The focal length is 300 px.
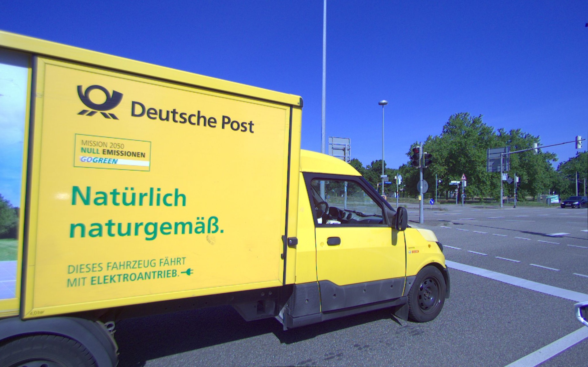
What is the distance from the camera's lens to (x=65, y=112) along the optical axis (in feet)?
5.75

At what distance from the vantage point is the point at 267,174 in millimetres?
2366

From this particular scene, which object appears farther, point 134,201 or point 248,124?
point 248,124

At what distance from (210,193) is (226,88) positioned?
727 millimetres

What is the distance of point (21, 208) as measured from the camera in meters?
1.62

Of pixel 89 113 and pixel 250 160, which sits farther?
pixel 250 160

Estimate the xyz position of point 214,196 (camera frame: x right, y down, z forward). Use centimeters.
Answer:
(-59, 7, 216)

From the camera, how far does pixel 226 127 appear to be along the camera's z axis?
2186mm

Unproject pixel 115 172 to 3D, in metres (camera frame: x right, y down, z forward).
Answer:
(-1.12, -0.08, 1.88)

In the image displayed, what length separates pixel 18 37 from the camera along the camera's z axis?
63.1 inches

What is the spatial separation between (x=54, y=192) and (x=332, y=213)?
3032 mm

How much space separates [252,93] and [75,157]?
1.19m

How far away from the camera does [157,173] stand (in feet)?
6.54

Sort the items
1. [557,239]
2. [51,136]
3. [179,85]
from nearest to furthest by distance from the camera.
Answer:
1. [51,136]
2. [179,85]
3. [557,239]

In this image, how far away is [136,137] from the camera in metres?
1.92

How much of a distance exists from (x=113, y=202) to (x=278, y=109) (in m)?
1.31

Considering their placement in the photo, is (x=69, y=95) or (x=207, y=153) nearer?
(x=69, y=95)

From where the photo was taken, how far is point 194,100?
6.84 feet

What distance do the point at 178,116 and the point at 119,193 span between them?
2.49 ft

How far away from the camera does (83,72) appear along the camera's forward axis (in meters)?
1.77

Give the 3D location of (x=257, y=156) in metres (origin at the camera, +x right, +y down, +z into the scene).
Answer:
(-0.30, -0.22, 2.33)

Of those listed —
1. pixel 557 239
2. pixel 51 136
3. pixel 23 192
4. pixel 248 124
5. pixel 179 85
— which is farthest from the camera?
pixel 557 239

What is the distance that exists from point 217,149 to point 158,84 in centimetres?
55
